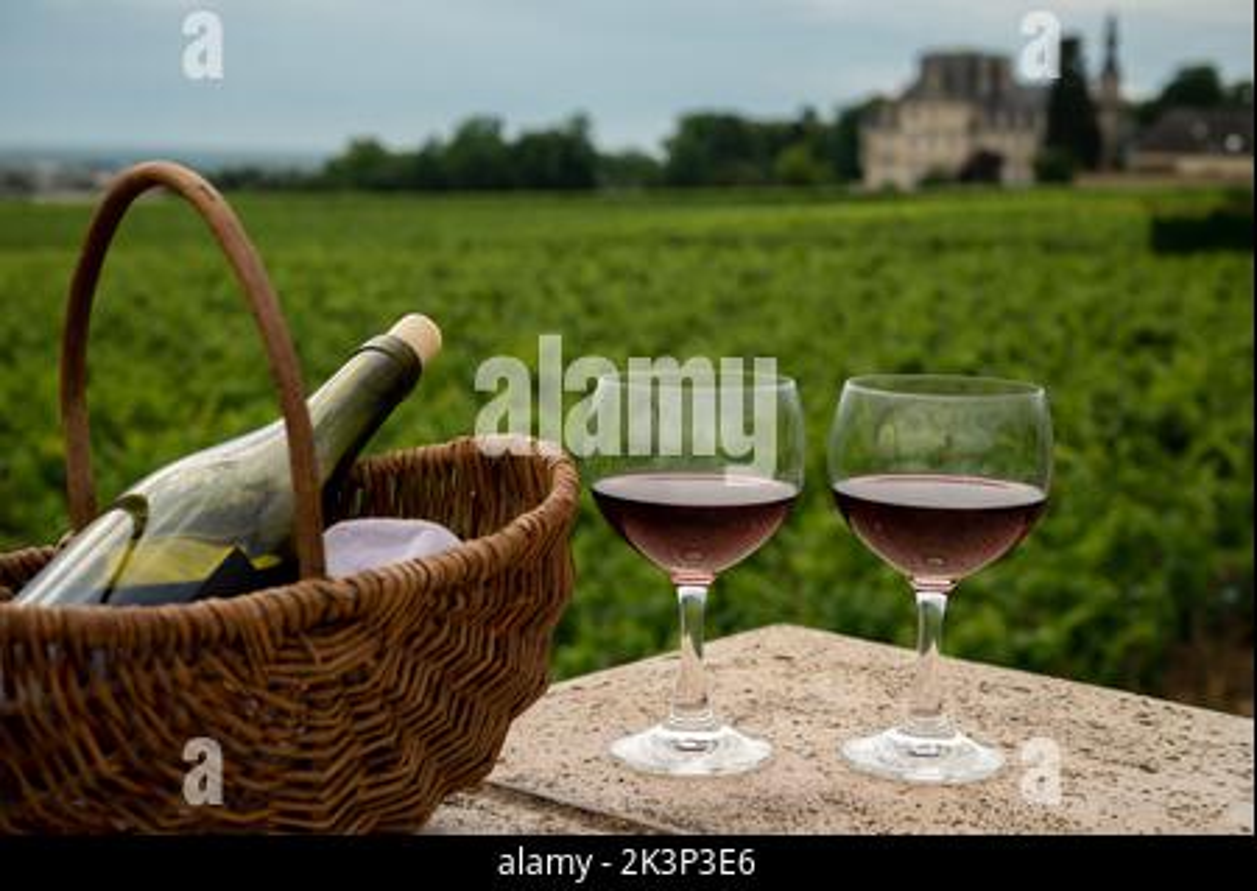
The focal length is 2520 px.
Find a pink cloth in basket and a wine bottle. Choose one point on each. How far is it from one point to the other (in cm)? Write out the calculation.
Pink cloth in basket: pixel (381, 543), depth ≈ 97.2 cm
Wine bottle: pixel (233, 495), depth ≈ 100.4 cm
Offset across the image ≈ 6.4 cm
Depth offset = 100.4 − 97.2 = 3.2 cm
Total distance = √(offset across the image² + depth offset²) = √(6.4² + 3.2²) = 7.2 cm
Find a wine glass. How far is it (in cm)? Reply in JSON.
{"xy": [937, 523], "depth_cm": 99.5}
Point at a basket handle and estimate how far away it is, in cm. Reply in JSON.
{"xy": [263, 325], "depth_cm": 87.8}
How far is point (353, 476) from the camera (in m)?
1.086
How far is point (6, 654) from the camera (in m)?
0.835
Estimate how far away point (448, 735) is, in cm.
92.8
